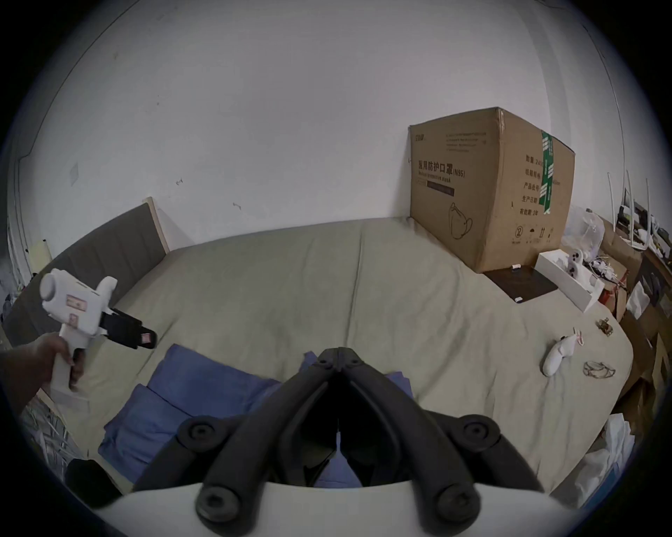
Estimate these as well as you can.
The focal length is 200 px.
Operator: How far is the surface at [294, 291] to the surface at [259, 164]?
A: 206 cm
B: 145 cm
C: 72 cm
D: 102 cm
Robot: C
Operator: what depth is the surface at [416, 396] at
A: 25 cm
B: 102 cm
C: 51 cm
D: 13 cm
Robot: A
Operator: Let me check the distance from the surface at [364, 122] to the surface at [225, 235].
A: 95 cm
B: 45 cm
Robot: A
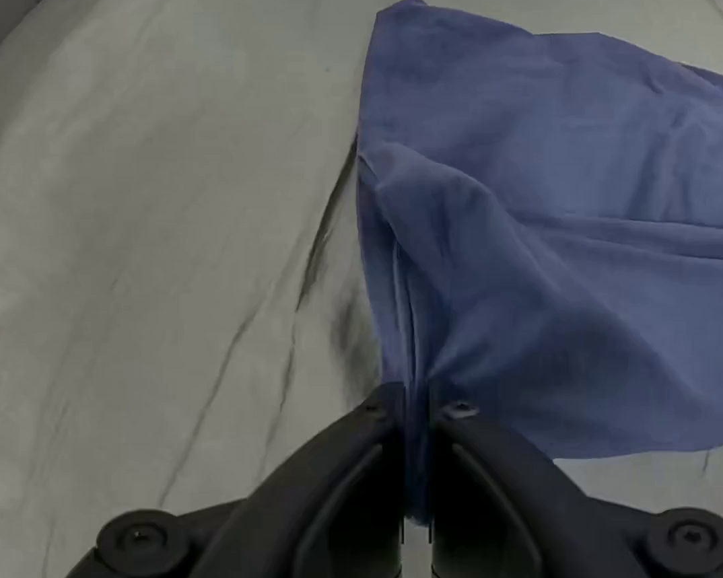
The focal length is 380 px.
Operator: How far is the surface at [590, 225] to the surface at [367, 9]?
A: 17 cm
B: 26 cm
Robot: B
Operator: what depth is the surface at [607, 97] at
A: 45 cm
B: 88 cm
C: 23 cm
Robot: C
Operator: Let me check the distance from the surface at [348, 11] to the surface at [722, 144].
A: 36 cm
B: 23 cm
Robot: A
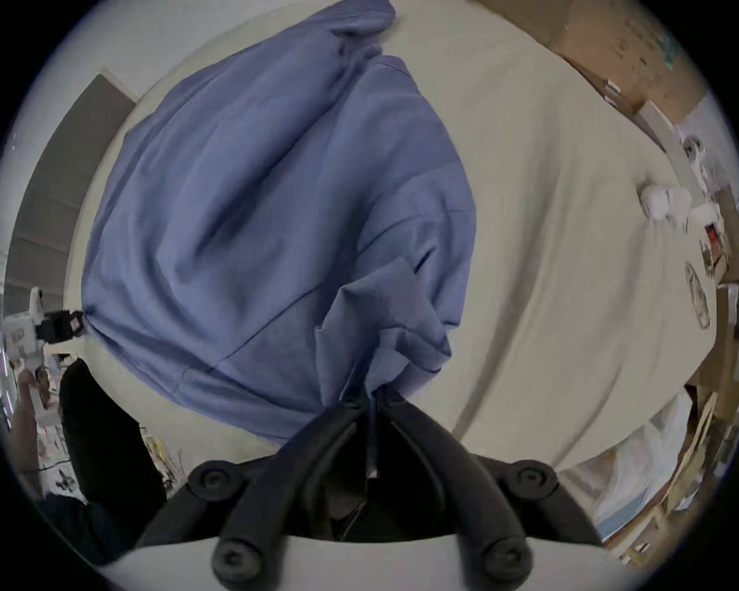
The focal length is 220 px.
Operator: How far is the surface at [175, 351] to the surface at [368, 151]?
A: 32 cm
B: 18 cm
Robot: B
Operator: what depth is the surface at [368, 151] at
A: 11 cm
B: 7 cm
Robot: A
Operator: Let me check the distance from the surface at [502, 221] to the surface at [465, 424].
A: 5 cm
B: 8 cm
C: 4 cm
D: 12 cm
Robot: D
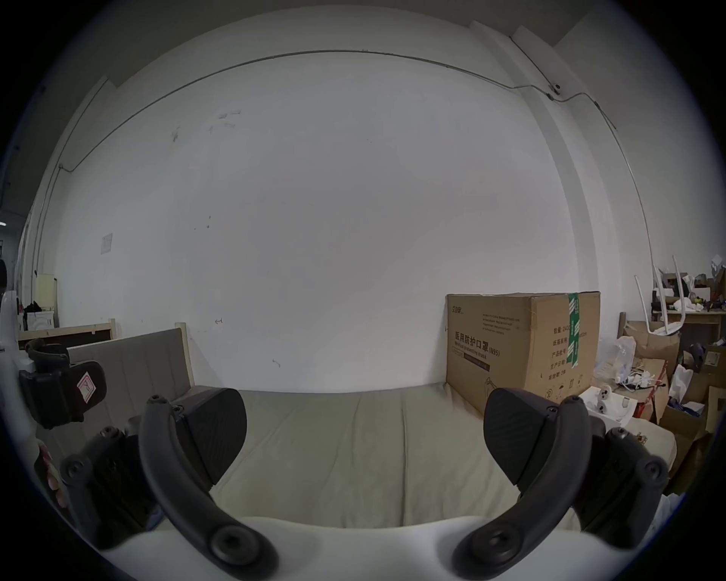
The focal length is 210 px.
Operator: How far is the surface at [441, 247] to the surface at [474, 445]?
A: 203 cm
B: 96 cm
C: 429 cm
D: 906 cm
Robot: B
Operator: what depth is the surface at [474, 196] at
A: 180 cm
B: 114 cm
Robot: B
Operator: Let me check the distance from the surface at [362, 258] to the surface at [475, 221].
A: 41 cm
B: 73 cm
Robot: B
